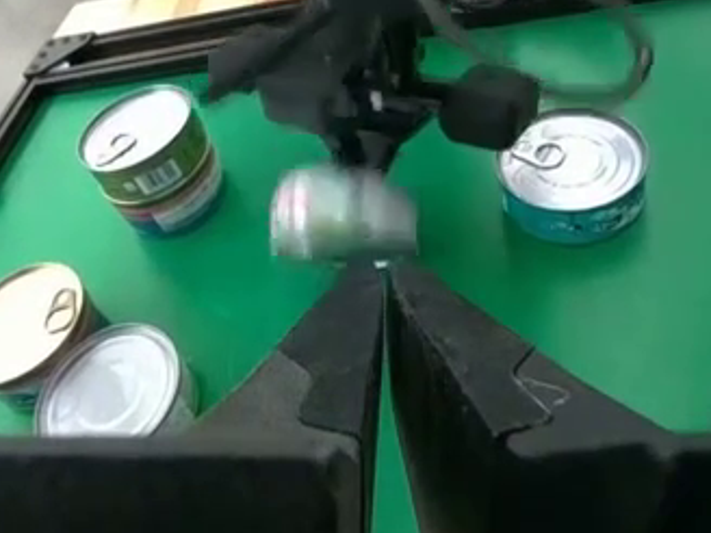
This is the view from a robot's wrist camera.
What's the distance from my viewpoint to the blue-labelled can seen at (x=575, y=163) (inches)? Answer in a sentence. The camera sees the blue-labelled can seen at (x=575, y=163) at a depth of 15.9 inches.
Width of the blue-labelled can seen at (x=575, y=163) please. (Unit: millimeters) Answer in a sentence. The span of the blue-labelled can seen at (x=575, y=163) from edge to edge is 78 millimeters.
